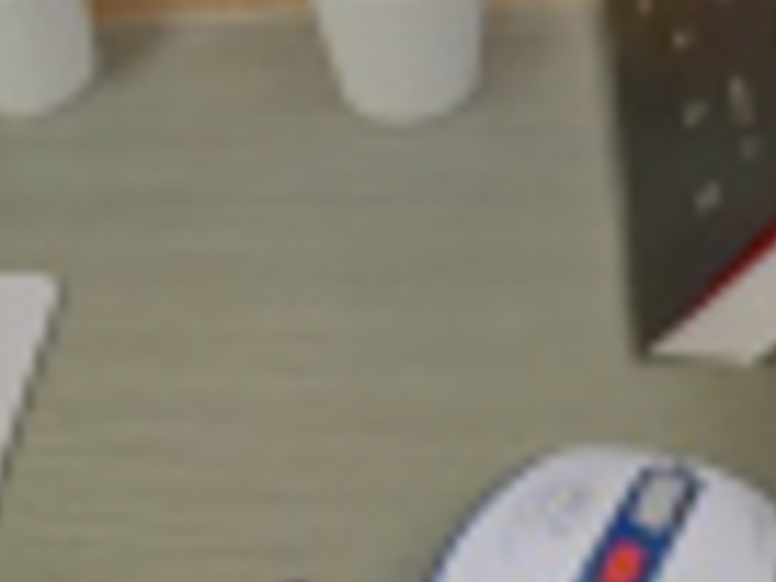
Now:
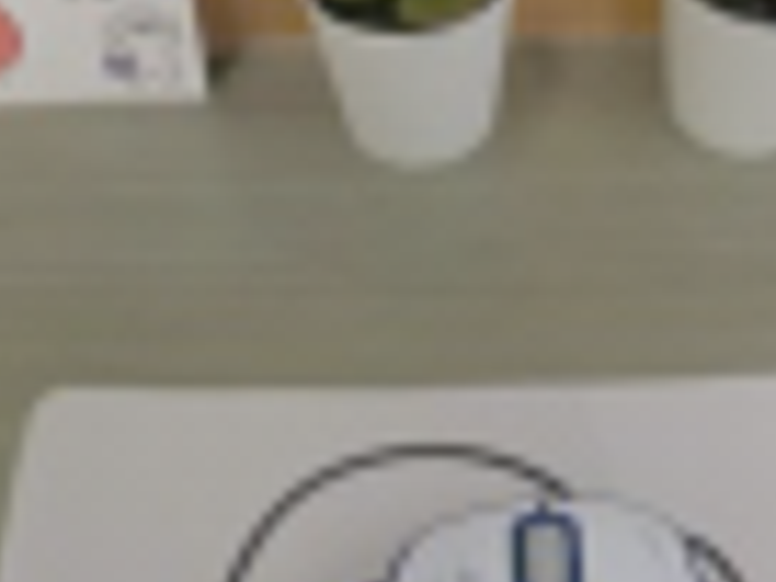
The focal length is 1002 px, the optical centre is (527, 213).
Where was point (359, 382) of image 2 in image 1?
out of view
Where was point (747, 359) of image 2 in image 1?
out of view
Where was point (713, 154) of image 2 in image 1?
out of view
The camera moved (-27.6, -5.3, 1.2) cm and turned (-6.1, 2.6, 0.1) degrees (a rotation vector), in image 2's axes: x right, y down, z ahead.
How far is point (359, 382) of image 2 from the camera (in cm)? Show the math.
Same point in image 1: out of view, so can't triangulate
Depth ~ 26.3 cm
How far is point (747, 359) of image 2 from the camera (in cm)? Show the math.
Same point in image 1: out of view, so can't triangulate
Depth ~ 26.7 cm
